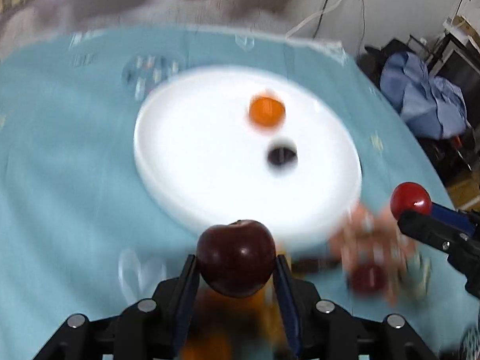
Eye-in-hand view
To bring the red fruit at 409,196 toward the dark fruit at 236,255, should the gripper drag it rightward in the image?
no
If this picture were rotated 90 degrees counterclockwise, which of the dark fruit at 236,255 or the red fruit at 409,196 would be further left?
the red fruit
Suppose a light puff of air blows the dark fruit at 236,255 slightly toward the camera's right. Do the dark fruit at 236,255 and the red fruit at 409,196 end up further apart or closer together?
closer together
